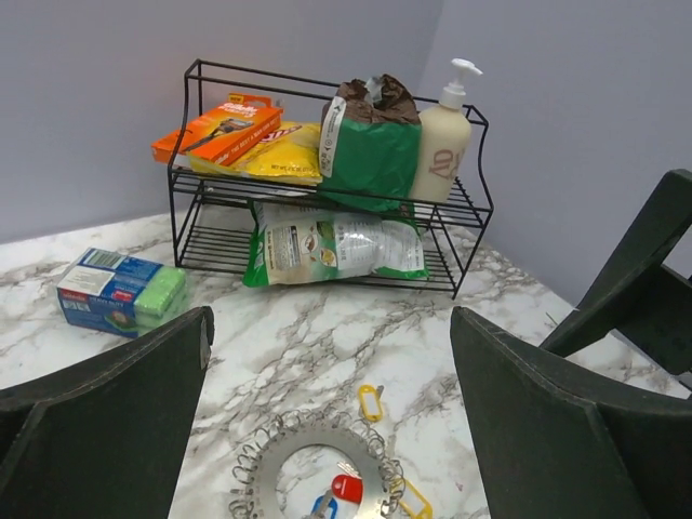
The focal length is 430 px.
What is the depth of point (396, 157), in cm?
53.6
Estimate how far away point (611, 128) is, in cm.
65.3
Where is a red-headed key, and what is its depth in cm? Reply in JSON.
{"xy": [347, 487], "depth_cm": 41.8}
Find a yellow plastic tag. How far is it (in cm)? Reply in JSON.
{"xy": [369, 397], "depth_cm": 50.5}
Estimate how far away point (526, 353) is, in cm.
10.0
